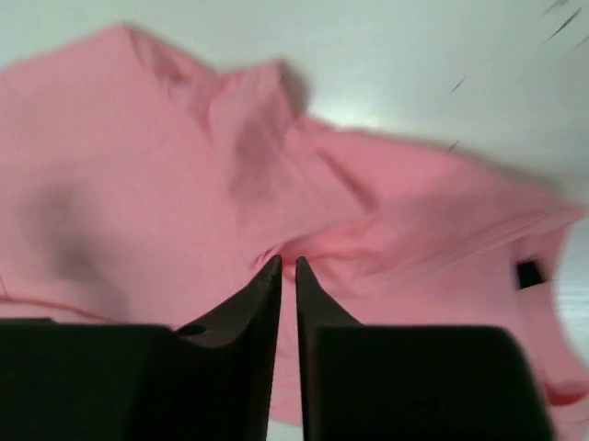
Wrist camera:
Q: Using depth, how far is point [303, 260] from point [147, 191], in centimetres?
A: 21.8 cm
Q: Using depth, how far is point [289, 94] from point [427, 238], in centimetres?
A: 13.3 cm
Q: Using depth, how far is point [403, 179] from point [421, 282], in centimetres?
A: 7.1 cm
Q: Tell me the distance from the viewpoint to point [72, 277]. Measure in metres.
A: 0.379 m
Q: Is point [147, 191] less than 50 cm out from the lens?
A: Yep
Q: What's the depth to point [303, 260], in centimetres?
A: 14.5 cm
